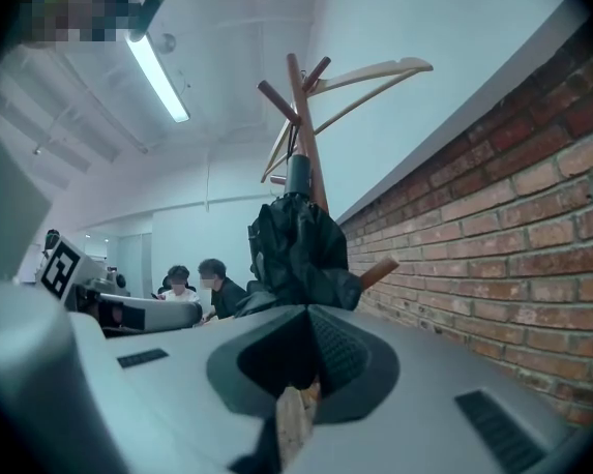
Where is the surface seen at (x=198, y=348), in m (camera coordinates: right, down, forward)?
(-0.040, 0.045, 0.050)

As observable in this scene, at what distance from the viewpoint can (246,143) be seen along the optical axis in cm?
224.2

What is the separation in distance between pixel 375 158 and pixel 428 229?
12.63 inches

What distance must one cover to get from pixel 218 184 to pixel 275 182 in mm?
2225

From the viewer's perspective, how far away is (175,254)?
6.253ft

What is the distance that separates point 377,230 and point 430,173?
431 millimetres

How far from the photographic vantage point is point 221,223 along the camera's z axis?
2024 millimetres

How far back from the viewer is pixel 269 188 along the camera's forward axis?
214.8 cm

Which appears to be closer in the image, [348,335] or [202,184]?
[348,335]

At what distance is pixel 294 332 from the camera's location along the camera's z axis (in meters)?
0.090

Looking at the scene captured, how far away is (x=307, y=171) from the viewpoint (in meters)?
0.191

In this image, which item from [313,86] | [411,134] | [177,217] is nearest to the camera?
[313,86]

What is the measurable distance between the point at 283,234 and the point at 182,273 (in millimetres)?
1858

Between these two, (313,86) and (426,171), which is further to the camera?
(426,171)

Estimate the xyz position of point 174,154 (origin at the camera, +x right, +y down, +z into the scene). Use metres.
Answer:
(-2.134, -1.385, 2.118)

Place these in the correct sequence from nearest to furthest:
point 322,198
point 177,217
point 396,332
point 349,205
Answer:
point 396,332 → point 322,198 → point 349,205 → point 177,217

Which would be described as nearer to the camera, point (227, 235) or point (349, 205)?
point (349, 205)

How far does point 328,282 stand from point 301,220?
0.062 metres

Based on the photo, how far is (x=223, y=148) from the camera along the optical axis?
2.192 m

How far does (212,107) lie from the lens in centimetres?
159.6

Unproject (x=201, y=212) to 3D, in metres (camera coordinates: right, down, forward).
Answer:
(-1.356, -0.332, 2.023)

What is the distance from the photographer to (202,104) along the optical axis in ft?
4.964

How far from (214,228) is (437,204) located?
2.257m
